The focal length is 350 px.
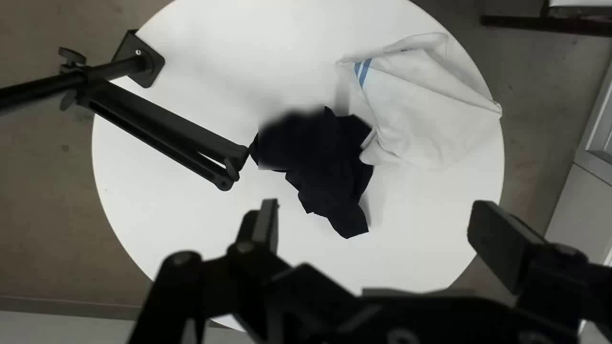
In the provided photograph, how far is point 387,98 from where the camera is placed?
62.4 centimetres

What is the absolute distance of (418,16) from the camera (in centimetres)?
63.4

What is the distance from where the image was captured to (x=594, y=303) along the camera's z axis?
0.115m

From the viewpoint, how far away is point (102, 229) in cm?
189.6

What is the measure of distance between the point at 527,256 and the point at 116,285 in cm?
235.9

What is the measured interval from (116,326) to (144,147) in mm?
1760

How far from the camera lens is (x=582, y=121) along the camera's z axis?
1.431 metres

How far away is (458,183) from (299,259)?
41.3cm

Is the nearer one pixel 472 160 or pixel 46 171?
pixel 472 160

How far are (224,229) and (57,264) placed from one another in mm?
1744

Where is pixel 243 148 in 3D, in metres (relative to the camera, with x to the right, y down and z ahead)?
(-0.101, -0.038, 0.565)

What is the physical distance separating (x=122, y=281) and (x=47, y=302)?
0.539 metres

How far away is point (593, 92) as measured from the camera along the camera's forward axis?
138.2cm

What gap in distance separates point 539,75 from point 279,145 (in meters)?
1.233

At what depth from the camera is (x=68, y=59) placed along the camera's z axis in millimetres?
516

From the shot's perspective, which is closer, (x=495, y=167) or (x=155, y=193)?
(x=495, y=167)

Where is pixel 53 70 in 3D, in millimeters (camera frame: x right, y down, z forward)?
(-1098, -444, 1532)

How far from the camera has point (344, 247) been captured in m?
0.851

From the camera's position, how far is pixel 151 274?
36.86 inches

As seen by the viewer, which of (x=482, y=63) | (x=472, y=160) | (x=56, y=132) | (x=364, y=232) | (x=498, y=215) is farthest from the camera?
(x=56, y=132)

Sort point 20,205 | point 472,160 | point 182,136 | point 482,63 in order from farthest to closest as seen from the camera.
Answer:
1. point 20,205
2. point 482,63
3. point 472,160
4. point 182,136

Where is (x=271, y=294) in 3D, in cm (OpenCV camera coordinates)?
(-0.9, 3.3, 9.6)

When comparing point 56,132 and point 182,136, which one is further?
point 56,132
